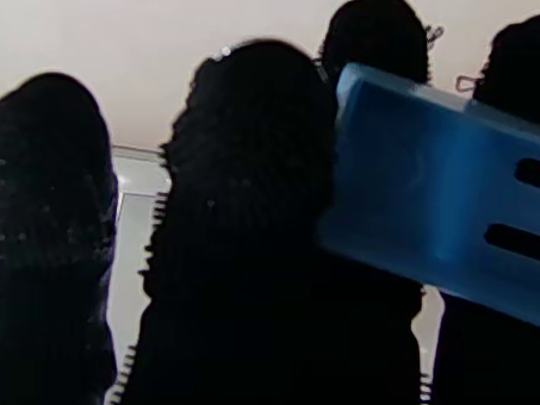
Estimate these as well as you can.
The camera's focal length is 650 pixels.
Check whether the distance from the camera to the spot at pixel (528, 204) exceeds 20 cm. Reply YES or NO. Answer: NO.
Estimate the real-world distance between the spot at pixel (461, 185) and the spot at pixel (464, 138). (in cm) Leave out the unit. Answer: 0.7
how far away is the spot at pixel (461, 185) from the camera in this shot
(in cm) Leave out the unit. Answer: 9.5
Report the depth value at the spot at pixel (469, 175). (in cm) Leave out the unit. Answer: 9.5
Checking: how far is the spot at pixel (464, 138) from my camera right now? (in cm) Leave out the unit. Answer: 9.4
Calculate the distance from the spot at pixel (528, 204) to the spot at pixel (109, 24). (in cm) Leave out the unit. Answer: 60.8
